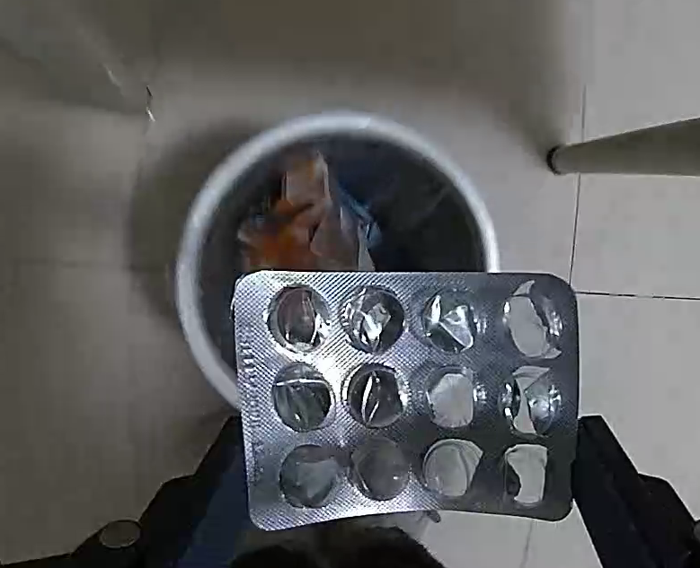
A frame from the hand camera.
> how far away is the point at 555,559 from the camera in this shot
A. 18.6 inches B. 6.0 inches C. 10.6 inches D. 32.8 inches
D.
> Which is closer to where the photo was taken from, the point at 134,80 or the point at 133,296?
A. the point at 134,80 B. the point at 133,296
A.
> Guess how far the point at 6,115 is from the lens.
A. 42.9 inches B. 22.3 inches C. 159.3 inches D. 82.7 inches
B.
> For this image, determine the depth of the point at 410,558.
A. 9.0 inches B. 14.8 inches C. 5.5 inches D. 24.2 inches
D.
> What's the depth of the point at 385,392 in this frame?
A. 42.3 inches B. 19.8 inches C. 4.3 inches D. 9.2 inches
C.
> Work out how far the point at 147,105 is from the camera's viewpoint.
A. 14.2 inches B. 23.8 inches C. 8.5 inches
B.
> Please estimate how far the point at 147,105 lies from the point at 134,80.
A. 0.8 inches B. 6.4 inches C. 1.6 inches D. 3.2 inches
D.
